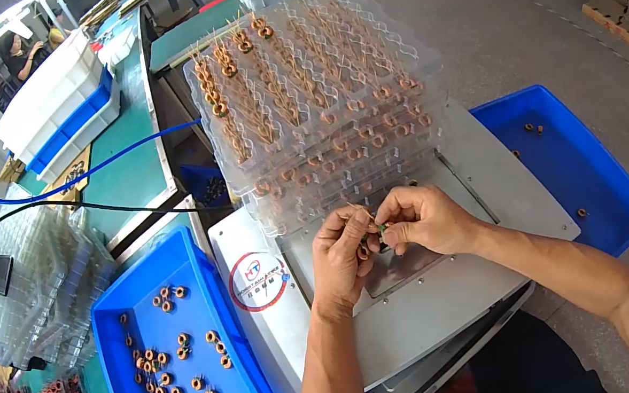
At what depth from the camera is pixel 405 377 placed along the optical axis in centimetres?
48.1

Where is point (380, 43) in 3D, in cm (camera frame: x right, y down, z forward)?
(8.1, -21.0, 40.8)

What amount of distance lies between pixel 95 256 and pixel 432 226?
2.226 ft

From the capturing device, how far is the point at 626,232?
421 mm

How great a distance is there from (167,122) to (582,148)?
105.5 centimetres

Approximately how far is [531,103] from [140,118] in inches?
43.46

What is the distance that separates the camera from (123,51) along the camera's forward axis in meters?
1.34

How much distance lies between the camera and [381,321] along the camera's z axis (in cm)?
39.9

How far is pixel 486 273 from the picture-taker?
0.39 m

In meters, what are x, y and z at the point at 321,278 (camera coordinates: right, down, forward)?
(0.008, 0.097, 0.382)

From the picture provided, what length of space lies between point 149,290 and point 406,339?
46.7cm

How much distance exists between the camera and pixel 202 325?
499 mm

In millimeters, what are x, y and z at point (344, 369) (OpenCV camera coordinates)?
(29, 200, 343)

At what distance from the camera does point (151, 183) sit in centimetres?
71.9

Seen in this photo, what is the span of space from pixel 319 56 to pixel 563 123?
1.881ft

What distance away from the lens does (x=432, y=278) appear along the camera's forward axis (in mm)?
408

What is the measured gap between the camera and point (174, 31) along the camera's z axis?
1.33m

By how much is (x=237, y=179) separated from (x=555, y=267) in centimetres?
39.4
